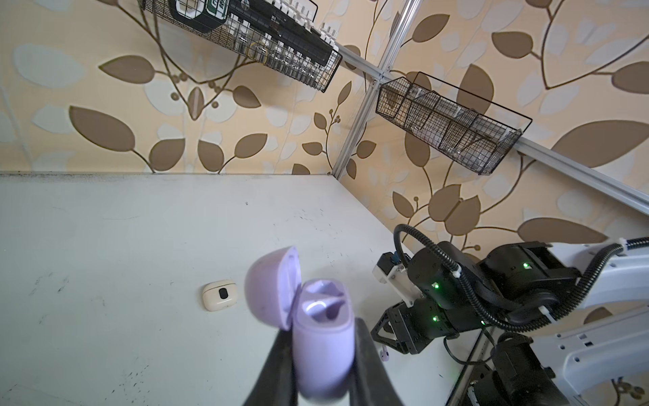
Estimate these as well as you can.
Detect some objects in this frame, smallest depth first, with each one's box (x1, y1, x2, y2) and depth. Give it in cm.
black wire basket: [138, 0, 342, 92], 40.8 cm
black wire basket: [376, 72, 532, 175], 59.1 cm

